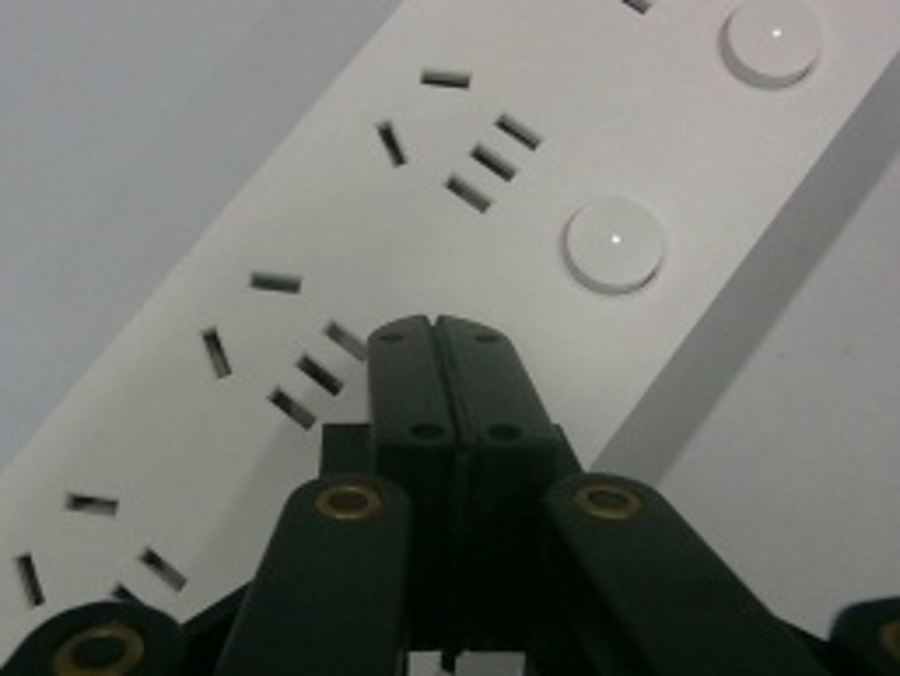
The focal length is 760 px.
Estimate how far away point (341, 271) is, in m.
0.116
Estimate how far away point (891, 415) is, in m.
0.138
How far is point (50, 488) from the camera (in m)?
0.112
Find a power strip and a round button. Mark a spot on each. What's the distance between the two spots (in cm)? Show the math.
Power strip: at (534, 176), depth ≈ 11.7 cm
Round button: at (772, 33), depth ≈ 11.8 cm
Difference in the image plane ≈ 4.4 cm
Depth difference = 11.8 − 11.7 = 0.1 cm
Total distance = √(difference in the image plane² + depth difference²) = √(4.4² + 0.1²) = 4.4 cm
